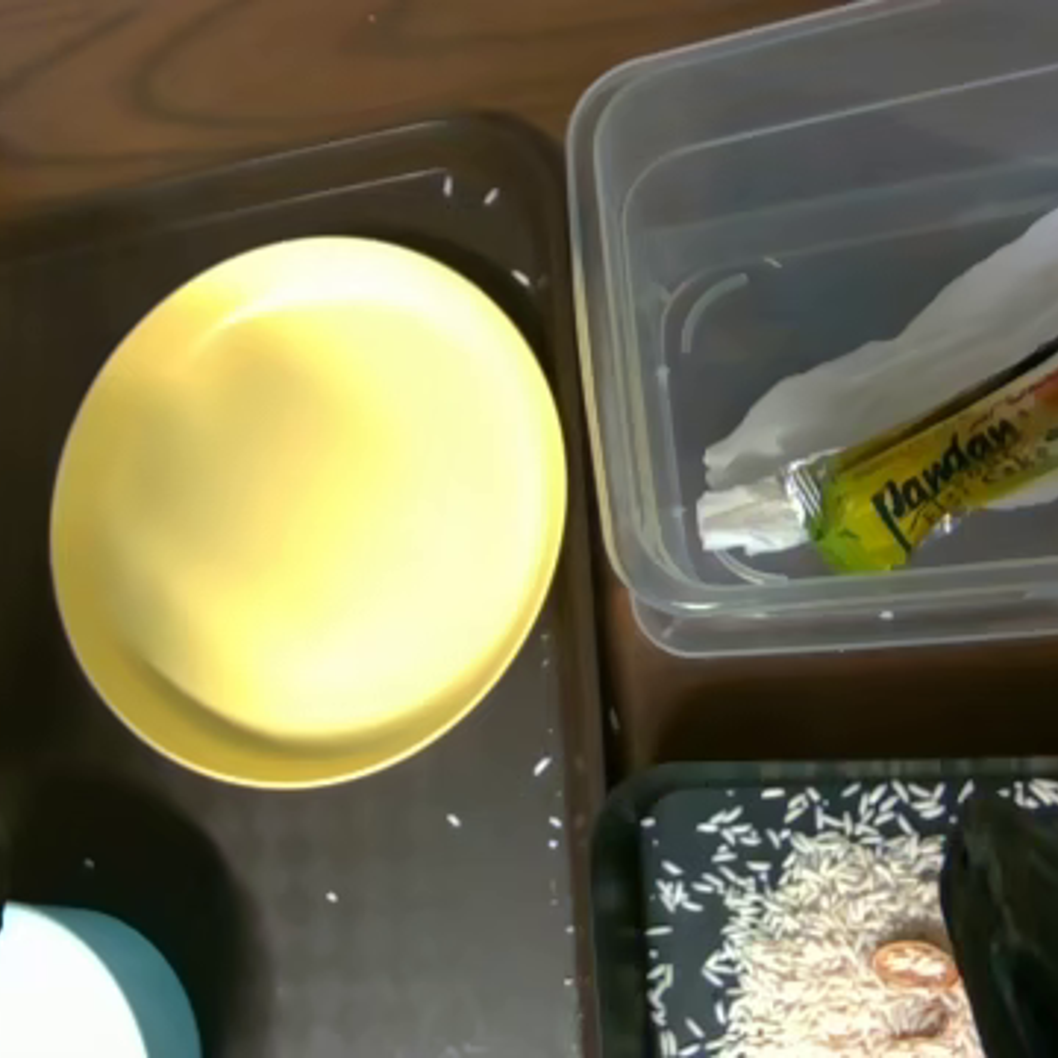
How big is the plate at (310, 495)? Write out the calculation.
Real size ≈ 18.5 cm
Edges: (182, 763), (432, 264)
Size in pixels = √((432 − 182)² + (763 − 264)²) = 558 px
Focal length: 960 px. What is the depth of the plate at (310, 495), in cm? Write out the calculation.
Depth = focal length × real size / size in pixels = 960 × 18.5 / 558 = 31.8 cm
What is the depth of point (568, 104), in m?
0.34
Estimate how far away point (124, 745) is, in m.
0.34
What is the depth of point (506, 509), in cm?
31.0
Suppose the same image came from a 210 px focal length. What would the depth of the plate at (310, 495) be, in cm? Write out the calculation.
Depth = focal length × real size / size in pixels = 210 × 18.5 / 558 = 7.0 cm
